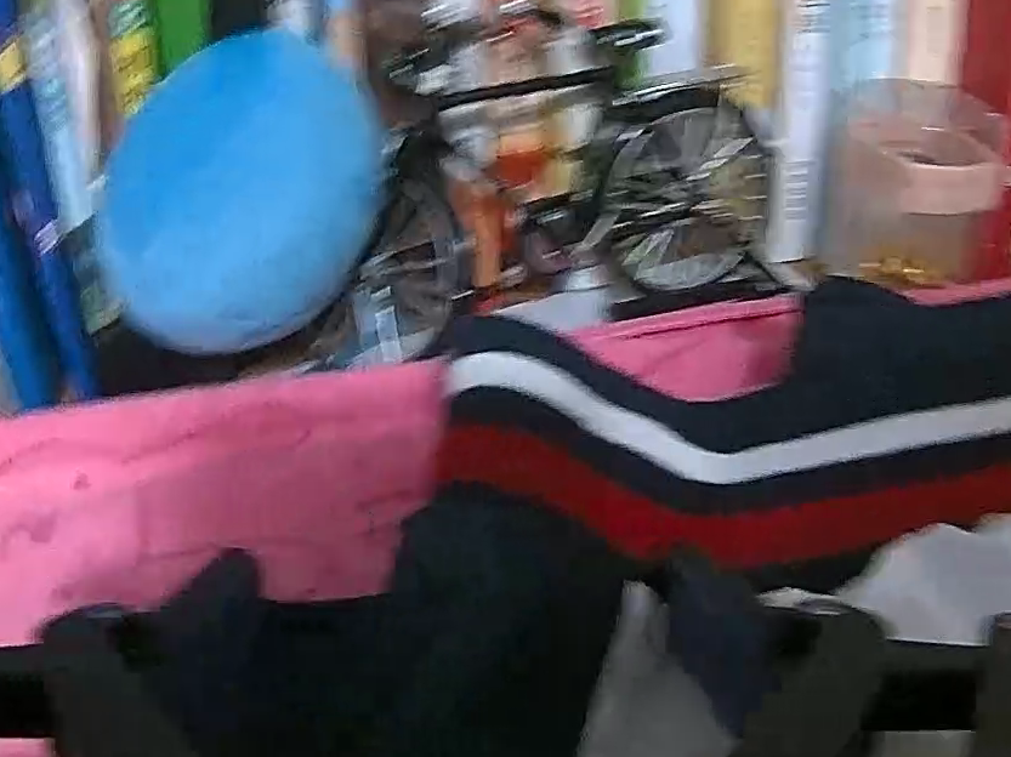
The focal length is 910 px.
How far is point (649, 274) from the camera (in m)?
0.266
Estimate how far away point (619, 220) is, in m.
0.262
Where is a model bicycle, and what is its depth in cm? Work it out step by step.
Location: (663, 199)
Endpoints: (484, 22), (546, 279)
Size in the image = sqrt((546 - 484)^2 + (279 - 22)^2) = 264 px
Actual size: about 7.5 cm
Depth = focal length * actual size / size in the image = 910 * 7.5 / 264 = 25.9 cm
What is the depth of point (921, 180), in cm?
25.0
